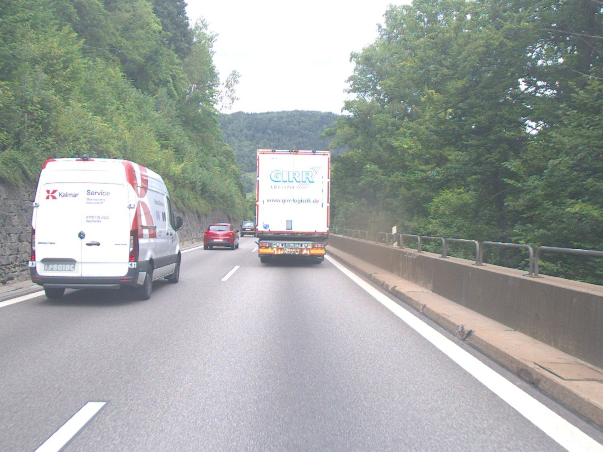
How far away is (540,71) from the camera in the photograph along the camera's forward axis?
72.7 ft

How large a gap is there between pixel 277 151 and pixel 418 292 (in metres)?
9.72

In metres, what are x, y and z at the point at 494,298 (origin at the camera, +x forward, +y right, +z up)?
(10.07, 2.95, -1.05)

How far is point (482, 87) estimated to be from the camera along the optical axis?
82.4 ft

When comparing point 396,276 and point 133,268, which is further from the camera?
point 396,276

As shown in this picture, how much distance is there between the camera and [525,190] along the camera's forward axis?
79.2 feet

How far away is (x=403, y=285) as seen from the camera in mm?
15291

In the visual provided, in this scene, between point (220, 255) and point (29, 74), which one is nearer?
point (29, 74)

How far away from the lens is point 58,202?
1074cm

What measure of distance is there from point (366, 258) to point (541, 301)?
56.0 feet

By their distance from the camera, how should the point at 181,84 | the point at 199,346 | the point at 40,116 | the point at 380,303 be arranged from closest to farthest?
the point at 199,346, the point at 380,303, the point at 40,116, the point at 181,84

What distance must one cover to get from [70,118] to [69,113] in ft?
0.89

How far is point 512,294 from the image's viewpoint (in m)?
9.28

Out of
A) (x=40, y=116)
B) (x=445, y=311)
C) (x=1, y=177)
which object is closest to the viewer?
(x=445, y=311)

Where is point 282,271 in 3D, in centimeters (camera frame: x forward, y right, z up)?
(2076, -60, -138)

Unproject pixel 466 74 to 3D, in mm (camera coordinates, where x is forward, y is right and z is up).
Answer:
(25487, 6412, 5600)

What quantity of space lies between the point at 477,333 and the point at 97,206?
20.7ft

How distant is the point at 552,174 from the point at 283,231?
8.76 metres

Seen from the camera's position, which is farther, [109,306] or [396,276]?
[396,276]

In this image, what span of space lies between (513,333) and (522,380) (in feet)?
6.79

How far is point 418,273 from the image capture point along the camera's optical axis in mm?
15780

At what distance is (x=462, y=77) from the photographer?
25.7 m

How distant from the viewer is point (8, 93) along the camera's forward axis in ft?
59.5
